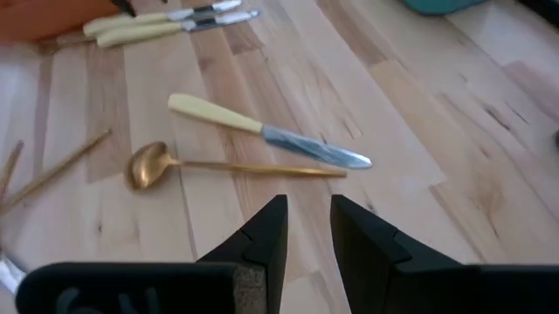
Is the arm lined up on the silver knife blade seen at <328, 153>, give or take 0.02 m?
no

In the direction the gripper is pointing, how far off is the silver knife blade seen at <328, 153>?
15.3 cm.

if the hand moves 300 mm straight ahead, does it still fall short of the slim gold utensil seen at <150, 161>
no

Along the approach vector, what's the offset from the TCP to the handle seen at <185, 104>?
Approx. 20.2 cm.

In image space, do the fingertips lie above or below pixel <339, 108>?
In the camera image, the fingertips are below pixel <339, 108>.

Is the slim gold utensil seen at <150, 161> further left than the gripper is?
yes

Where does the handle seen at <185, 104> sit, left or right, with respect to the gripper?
Pretty sure it's left.

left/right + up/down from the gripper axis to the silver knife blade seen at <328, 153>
It's 3.0 cm to the right and 3.4 cm down.

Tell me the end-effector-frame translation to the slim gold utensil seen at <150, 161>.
Using the gripper's own axes, the move from the fingertips to the slim gold utensil seen at <150, 161> is 13.4 cm to the left, 3.9 cm down and 14.5 cm forward.

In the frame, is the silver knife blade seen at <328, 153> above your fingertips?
Yes.

